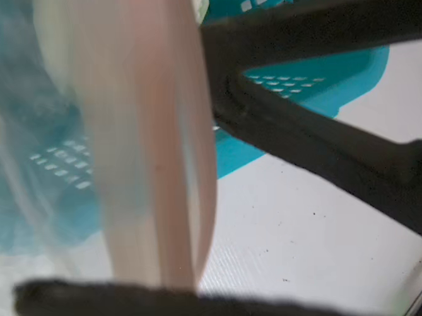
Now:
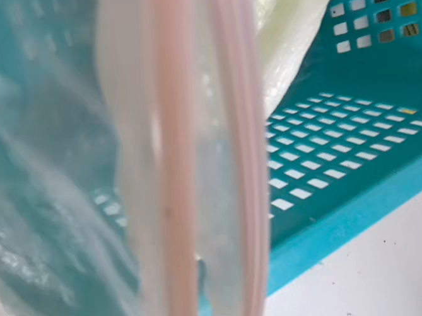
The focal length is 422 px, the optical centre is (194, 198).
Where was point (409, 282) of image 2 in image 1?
[343, 252]
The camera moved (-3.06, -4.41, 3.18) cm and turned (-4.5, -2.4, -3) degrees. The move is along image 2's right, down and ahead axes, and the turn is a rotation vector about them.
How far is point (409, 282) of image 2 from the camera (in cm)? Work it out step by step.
In image 1: (343, 252)
Lens distortion: small, but non-square pixels can throw off triangulation
Depth by eye ~ 36.9 cm
